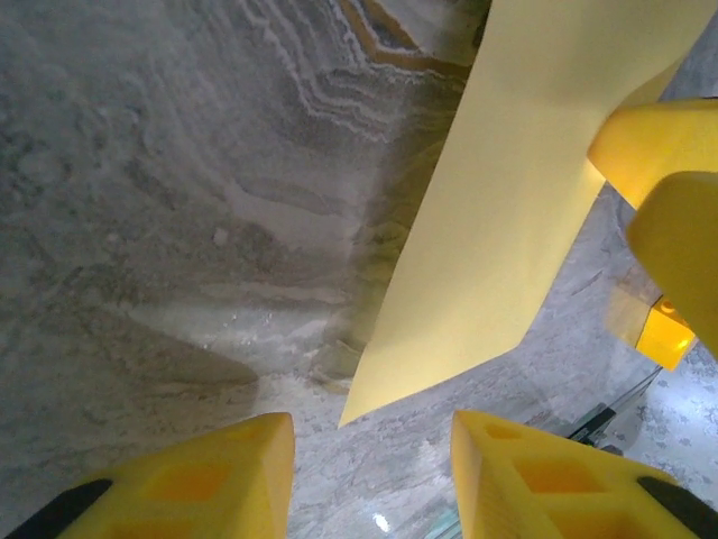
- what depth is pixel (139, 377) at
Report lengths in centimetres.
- It's 7.2 centimetres away.
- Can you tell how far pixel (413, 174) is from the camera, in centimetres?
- It's about 8.7 centimetres away.
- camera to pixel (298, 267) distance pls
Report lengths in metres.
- It's about 0.081 metres away.
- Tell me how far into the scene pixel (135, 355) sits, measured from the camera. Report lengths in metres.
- It's roughly 0.069 metres from the lens.
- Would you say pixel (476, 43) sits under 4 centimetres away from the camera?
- no
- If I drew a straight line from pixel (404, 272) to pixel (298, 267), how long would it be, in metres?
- It's about 0.029 metres.
